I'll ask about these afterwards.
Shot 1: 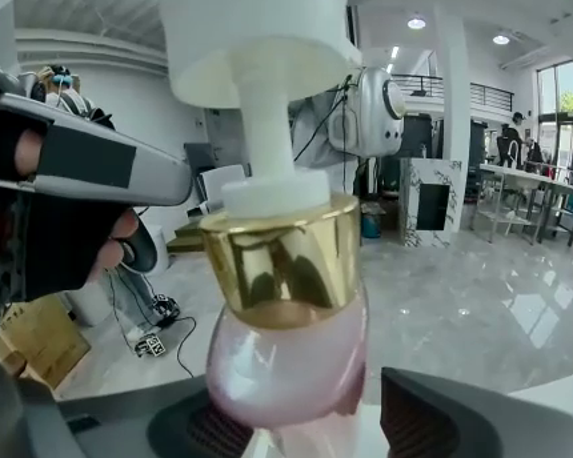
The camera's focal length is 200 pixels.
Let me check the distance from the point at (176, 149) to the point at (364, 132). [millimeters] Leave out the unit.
3232

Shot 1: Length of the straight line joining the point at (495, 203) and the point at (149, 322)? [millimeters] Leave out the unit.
3684

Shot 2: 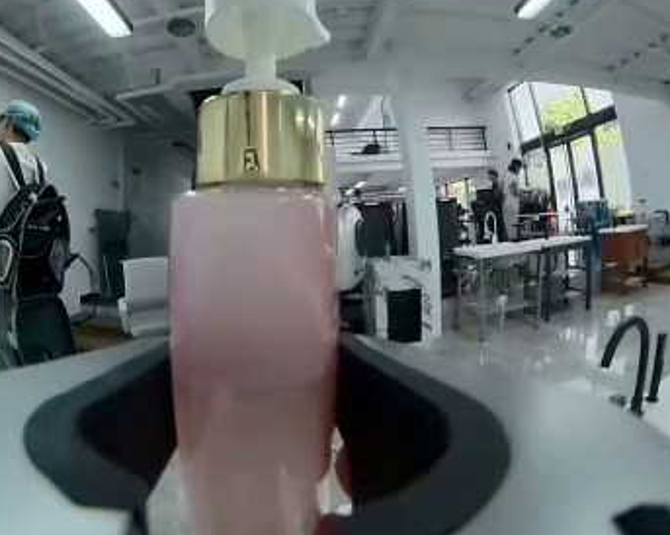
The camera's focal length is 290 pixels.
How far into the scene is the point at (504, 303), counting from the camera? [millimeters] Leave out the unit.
2922

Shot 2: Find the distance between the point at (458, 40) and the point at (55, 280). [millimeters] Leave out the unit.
3883

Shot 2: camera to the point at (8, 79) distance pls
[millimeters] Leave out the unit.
1259

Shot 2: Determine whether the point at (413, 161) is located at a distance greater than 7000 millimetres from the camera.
No

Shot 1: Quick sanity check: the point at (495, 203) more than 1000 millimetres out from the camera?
Yes

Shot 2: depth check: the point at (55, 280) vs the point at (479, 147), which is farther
point at (479, 147)

